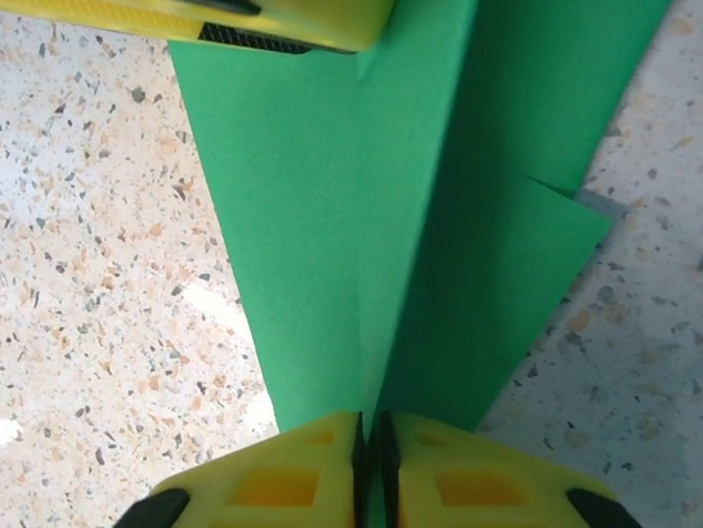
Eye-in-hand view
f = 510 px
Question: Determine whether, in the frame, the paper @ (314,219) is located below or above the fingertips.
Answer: The paper @ (314,219) appears above the fingertips in the frame.

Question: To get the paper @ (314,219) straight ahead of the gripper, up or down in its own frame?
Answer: In the tool frame, pointing straight at the paper @ (314,219) requires the gripper to move up.

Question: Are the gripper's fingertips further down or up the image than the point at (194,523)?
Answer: The gripper's fingertips are further up in the image.

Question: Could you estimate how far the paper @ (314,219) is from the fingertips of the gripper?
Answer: Straight-line range from the fingertips to the paper @ (314,219): 0.04 m.

